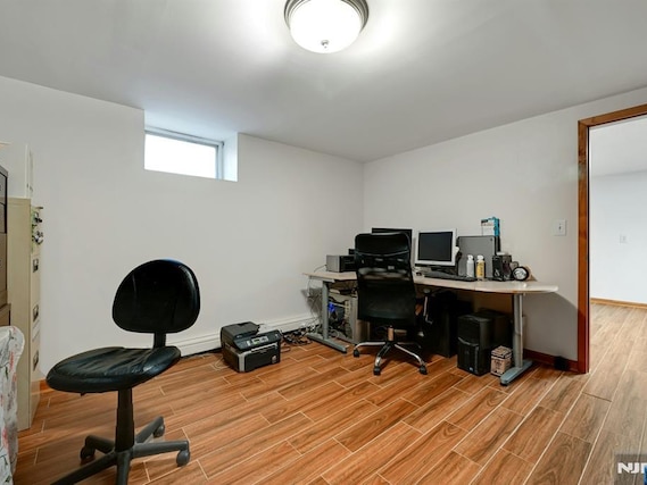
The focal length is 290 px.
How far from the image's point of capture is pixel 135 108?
2.47m

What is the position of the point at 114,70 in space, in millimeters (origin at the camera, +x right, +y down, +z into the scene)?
(-1380, -1135, 1920)

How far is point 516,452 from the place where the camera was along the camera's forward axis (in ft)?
4.89

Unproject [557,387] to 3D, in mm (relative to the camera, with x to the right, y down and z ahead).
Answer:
(1726, 1070, 2143)

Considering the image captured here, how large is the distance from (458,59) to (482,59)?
0.15m

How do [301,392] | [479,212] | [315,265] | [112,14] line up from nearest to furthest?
[112,14], [301,392], [479,212], [315,265]

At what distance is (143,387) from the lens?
7.08ft

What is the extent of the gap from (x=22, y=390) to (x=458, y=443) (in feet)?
8.09

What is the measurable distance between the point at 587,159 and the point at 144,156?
372 cm

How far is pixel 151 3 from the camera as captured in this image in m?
1.37

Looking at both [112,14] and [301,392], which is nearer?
[112,14]

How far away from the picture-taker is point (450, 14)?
4.66 feet

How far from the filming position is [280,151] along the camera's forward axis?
338cm

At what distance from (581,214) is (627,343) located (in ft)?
6.00

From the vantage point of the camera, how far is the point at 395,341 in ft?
9.37

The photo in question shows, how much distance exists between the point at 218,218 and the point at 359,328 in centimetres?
184

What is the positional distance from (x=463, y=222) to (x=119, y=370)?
10.3 ft

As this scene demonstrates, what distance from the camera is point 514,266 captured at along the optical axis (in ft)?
8.82

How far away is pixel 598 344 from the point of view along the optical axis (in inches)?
119

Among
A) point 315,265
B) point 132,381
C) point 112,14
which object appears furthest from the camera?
point 315,265

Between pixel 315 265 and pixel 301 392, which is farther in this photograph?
pixel 315 265

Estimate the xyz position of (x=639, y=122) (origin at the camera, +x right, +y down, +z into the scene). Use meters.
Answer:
(3.08, -1.18, 2.84)

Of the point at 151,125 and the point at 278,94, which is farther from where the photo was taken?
the point at 151,125
